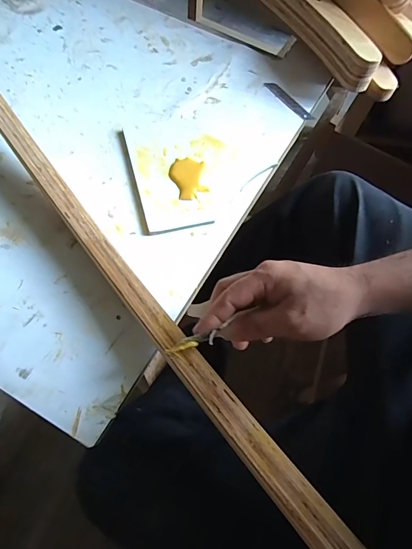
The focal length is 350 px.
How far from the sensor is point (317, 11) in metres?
0.539

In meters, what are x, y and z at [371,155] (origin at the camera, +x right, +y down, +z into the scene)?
(0.421, -0.304, 0.901)

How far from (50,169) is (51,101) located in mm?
187

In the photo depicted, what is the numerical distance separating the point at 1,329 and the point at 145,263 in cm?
17.0

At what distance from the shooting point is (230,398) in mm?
301

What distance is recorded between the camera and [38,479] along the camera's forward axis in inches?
38.47

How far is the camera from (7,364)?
0.360 metres

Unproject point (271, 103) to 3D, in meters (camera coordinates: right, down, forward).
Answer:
(0.103, -0.272, 0.562)

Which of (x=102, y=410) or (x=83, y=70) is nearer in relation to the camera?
(x=102, y=410)

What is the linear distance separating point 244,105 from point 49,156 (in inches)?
11.83

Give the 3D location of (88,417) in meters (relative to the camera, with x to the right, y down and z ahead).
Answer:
(-0.116, 0.141, 0.343)

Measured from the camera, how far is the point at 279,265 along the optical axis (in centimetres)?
29.5

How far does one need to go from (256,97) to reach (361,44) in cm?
16.0

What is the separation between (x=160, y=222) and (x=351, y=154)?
0.683 m

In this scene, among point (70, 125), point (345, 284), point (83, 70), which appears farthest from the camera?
point (83, 70)

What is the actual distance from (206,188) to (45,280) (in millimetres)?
230

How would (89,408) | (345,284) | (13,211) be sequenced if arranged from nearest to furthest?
(345,284) → (89,408) → (13,211)

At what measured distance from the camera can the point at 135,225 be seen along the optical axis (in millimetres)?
442

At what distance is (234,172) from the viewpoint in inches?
19.22

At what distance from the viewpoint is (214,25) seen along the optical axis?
1520 millimetres

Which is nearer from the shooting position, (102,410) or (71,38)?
(102,410)

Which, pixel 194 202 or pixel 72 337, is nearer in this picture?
pixel 72 337

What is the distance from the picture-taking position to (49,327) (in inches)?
15.00
